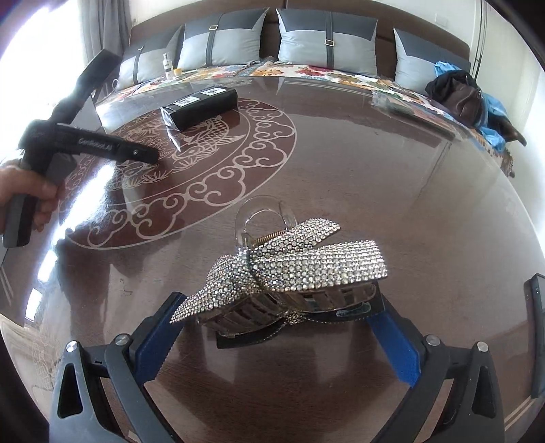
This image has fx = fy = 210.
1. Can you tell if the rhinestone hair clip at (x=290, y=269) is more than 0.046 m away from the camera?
Yes.
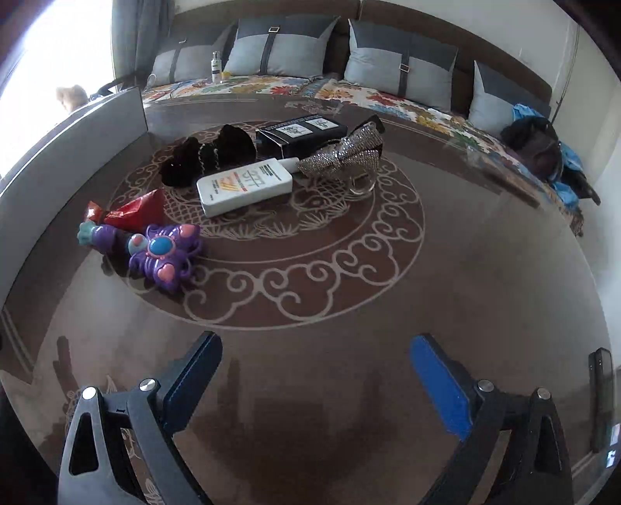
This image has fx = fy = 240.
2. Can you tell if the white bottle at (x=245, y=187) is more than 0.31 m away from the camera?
No.
